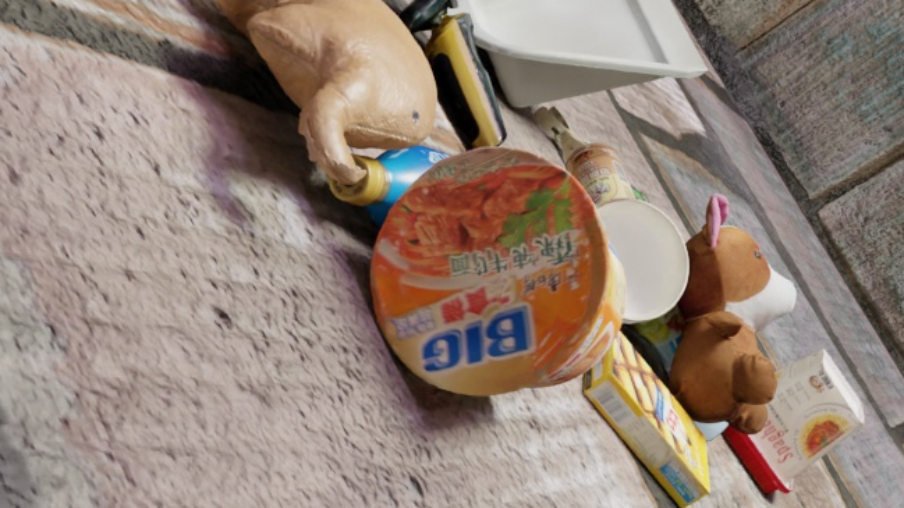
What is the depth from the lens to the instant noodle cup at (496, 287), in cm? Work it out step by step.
Opposite edges: (370, 274), (621, 274)
True size across the line of sight ≈ 15.9 cm
Size in the image = 621 - 370 = 251 px
Focal length ≈ 1280 px
Distance = focal length × true size / size in the image = 1280 × 15.9 / 251 = 81.1 cm
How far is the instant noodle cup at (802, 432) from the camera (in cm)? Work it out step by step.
Opposite edges: (745, 470), (845, 376)
True size across the line of sight ≈ 14.3 cm
Size in the image = √((845 - 745)² + (470 - 376)²) = 137 px
Distance = focal length × true size / size in the image = 1280 × 14.3 / 137 = 133.6 cm
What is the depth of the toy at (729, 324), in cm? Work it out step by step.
Opposite edges: (726, 199), (697, 423)
True size across the line of sight ≈ 20.8 cm
Size in the image = √((726 - 697)² + (423 - 199)²) = 226 px
Distance = focal length × true size / size in the image = 1280 × 20.8 / 226 = 117.8 cm
